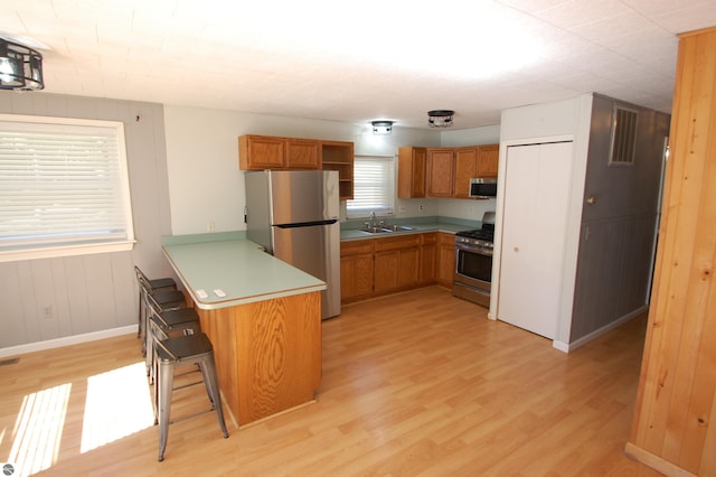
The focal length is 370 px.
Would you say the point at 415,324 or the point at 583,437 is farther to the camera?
the point at 415,324

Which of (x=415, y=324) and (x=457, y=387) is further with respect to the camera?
(x=415, y=324)

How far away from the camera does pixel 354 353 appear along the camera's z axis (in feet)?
11.6

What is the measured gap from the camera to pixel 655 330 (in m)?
2.12

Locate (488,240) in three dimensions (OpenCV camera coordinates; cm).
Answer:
(159, 2, 452)

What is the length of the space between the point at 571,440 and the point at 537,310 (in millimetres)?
1706

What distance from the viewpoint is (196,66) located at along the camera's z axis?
8.18 feet

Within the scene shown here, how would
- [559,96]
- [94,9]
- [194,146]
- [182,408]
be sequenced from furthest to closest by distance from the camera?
[194,146]
[559,96]
[182,408]
[94,9]

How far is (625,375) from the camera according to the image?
10.3 feet

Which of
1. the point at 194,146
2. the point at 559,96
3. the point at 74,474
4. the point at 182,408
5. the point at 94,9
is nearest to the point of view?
the point at 94,9

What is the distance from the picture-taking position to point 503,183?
13.3 feet

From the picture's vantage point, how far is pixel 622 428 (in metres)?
2.47

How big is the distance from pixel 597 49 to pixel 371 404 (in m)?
2.70

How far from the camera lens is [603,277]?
3791 mm

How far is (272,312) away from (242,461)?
874mm

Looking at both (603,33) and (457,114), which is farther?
(457,114)

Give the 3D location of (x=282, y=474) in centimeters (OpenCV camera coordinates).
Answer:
(-43, 133, 208)

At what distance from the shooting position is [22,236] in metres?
3.37

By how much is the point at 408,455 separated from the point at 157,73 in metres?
3.08

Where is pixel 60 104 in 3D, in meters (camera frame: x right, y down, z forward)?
(-2.70, -1.21, 3.36)

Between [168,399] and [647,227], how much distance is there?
5.07 metres

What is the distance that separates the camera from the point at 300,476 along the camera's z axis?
6.78ft

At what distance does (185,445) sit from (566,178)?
12.3 feet
